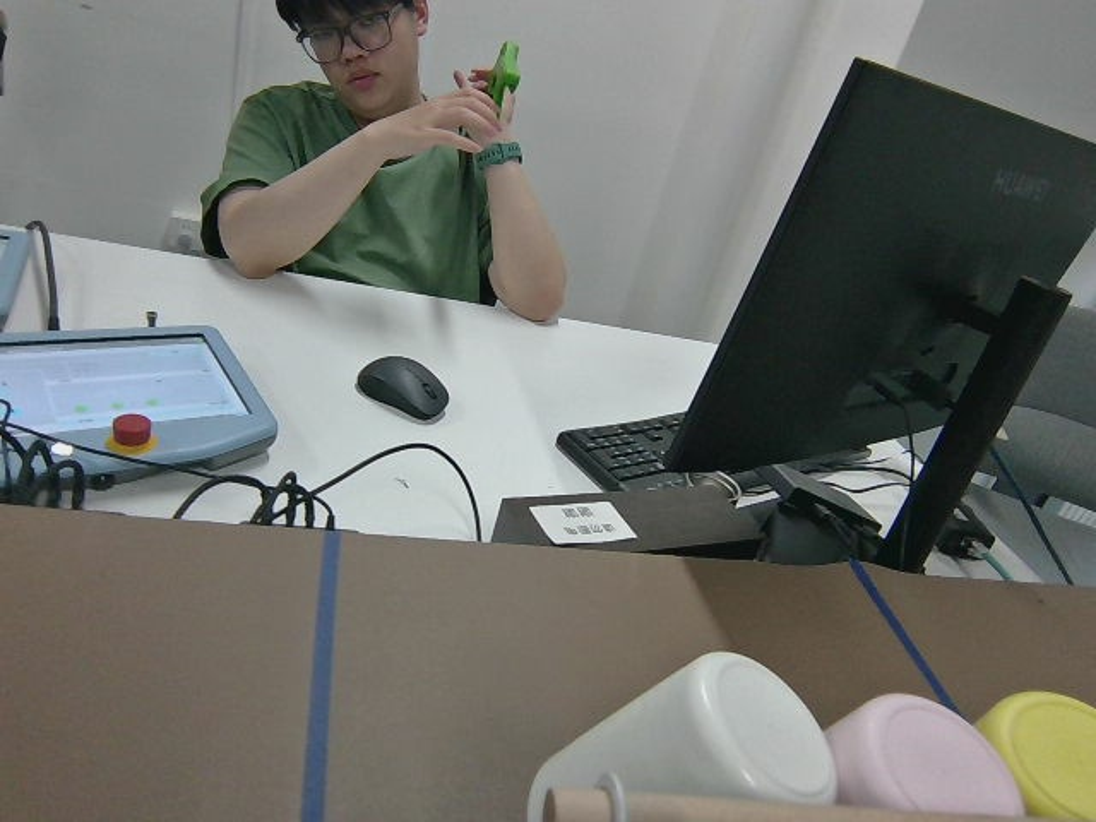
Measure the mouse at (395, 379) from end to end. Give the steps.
True size ~ 9.8 cm
Opposite edges: (366, 366), (446, 404)
Apparent size = sqrt((446 - 366)**2 + (404 - 366)**2) = 89 px
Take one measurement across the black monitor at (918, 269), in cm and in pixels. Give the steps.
True size ~ 30.7 cm
Opposite edges: (832, 451), (994, 109)
Apparent size = sqrt((994 - 832)**2 + (451 - 109)**2) = 378 px
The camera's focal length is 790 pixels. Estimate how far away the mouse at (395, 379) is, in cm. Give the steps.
Depth = focal length * true size / apparent size = 790 * 9.8 / 89 = 87.0 cm
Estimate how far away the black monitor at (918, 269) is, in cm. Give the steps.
Depth = focal length * true size / apparent size = 790 * 30.7 / 378 = 64.2 cm
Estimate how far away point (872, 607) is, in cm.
58.8
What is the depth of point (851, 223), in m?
0.549
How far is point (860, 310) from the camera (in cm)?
61.8
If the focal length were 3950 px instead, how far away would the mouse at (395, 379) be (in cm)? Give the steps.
Depth = focal length * true size / apparent size = 3950 * 9.8 / 89 = 434.9 cm
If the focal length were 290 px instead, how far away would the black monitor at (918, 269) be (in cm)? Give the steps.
Depth = focal length * true size / apparent size = 290 * 30.7 / 378 = 23.6 cm
